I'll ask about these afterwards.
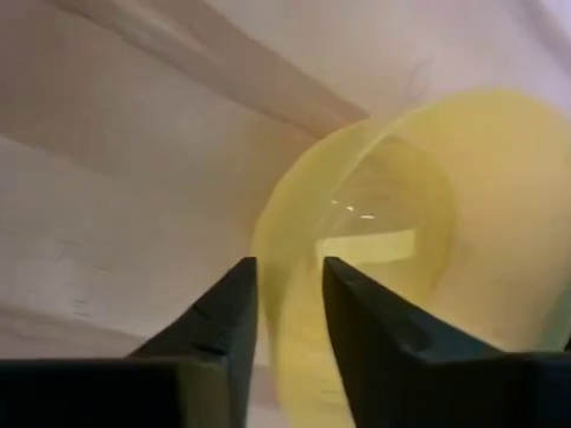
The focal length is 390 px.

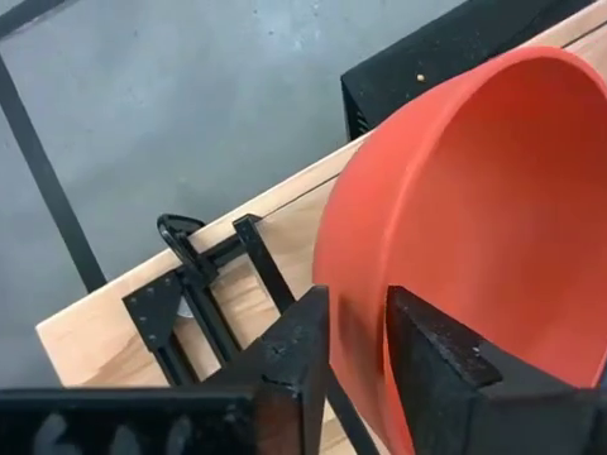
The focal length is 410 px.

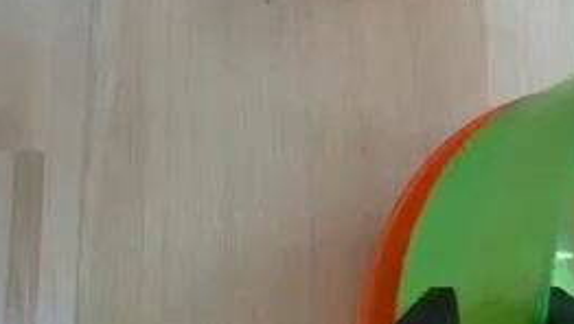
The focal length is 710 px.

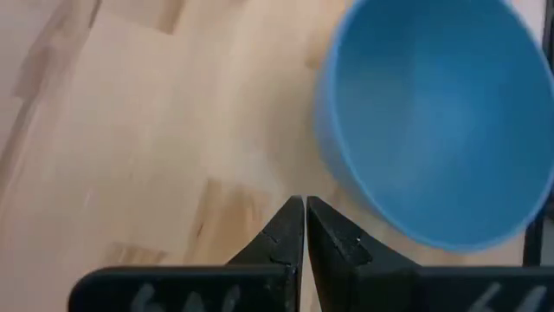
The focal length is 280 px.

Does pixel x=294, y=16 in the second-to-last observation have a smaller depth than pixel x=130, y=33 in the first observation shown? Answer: no
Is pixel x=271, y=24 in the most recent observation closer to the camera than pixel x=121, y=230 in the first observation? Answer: no
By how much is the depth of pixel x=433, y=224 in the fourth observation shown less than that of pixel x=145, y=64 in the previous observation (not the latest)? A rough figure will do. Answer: 31 mm
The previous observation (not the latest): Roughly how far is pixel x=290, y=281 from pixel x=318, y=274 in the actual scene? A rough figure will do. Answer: 7 mm
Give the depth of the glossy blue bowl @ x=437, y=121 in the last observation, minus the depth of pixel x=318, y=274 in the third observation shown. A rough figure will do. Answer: 29 mm
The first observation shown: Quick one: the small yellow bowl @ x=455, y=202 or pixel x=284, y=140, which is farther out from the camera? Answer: the small yellow bowl @ x=455, y=202
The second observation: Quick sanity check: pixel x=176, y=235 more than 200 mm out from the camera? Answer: yes
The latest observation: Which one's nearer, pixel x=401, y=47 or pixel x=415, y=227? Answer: pixel x=415, y=227
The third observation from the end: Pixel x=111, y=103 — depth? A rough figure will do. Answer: 1379 mm
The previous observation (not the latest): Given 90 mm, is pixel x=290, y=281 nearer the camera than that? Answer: no
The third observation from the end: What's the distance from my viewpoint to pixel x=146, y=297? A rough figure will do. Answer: 400 mm
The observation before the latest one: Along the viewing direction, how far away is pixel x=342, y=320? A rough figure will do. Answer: 180 mm
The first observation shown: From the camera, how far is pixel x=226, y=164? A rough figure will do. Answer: 129 mm
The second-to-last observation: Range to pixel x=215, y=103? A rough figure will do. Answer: 188 mm
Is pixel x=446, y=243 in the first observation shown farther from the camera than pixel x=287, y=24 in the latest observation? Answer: no
